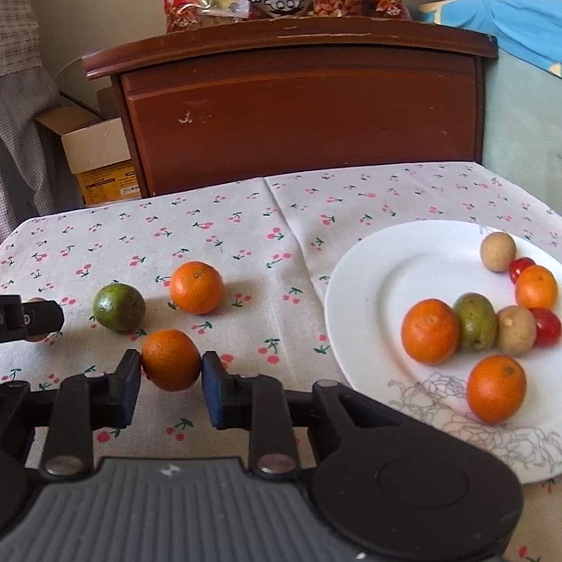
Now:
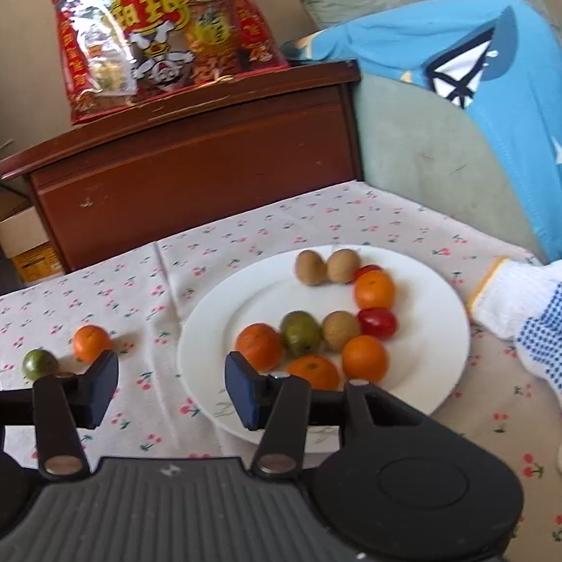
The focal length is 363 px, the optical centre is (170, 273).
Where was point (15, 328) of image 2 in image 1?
[79, 252]
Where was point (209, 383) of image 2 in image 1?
[370, 367]
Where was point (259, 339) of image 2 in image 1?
[445, 321]
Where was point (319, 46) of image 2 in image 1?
[452, 14]
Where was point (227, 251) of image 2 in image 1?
[356, 204]
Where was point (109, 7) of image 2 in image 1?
out of view
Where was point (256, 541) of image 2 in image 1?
on the gripper
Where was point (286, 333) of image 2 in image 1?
[462, 319]
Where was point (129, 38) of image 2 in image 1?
out of view
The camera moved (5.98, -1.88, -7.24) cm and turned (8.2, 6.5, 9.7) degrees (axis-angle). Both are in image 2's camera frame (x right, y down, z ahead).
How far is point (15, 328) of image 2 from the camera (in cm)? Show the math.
Same point in image 1: (79, 252)
Lens distortion: too large to triangulate
Depth ≈ 38.3 cm
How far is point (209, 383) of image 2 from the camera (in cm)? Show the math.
Same point in image 1: (370, 367)
Lens distortion: too large to triangulate
Depth ≈ 21.9 cm
